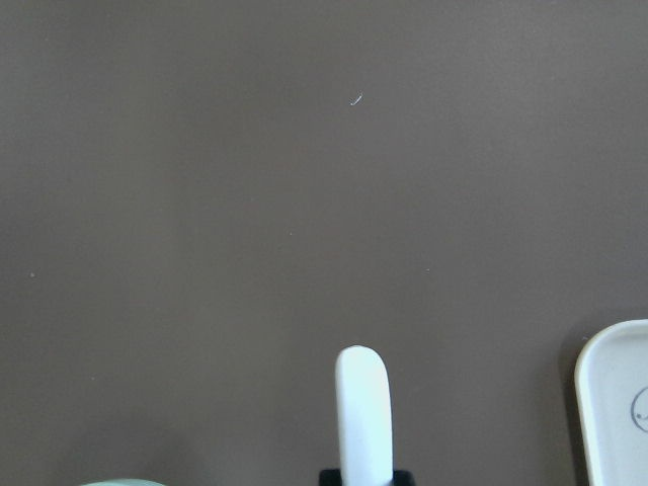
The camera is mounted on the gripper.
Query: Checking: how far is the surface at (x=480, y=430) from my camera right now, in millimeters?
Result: approximately 277mm
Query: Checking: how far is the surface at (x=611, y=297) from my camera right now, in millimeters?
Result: approximately 272mm
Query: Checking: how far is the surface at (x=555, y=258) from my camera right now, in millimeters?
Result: approximately 281mm
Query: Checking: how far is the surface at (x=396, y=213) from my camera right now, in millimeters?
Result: approximately 306mm
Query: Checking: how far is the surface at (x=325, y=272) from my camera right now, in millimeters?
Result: approximately 311mm
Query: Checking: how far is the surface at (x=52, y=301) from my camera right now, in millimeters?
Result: approximately 355mm
